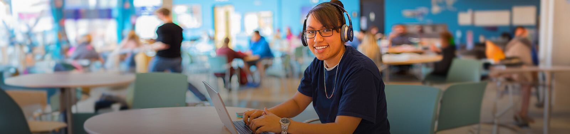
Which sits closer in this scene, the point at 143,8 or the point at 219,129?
the point at 219,129

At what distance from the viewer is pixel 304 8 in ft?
21.5

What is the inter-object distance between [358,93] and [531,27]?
16.0 feet

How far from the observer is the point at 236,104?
501 centimetres

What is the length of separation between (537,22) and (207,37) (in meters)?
5.37

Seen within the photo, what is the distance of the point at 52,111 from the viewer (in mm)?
3283

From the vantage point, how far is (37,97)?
3.30 m

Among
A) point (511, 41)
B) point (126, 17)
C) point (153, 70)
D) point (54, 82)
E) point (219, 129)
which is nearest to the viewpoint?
point (219, 129)

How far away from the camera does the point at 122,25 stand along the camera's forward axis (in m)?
6.37

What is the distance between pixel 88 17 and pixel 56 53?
772 mm

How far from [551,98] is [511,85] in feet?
2.53

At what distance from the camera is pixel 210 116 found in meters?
1.59

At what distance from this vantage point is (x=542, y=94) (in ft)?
16.2

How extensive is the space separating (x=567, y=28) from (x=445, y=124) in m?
3.72

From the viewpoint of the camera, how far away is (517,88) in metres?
4.96

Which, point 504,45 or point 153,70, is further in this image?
point 504,45

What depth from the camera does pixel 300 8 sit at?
22.5ft

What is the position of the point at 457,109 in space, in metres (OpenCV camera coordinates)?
(0.91, 0.22, 2.12)

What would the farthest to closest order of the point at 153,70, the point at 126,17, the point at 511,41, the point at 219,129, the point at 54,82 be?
the point at 126,17
the point at 511,41
the point at 153,70
the point at 54,82
the point at 219,129

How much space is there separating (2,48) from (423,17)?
5.33 meters

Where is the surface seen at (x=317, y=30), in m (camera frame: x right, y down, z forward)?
(0.11, -0.13, 1.40)

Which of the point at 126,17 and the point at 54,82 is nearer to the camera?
the point at 54,82

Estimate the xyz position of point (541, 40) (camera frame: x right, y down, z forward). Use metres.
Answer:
(3.22, -0.33, 5.07)
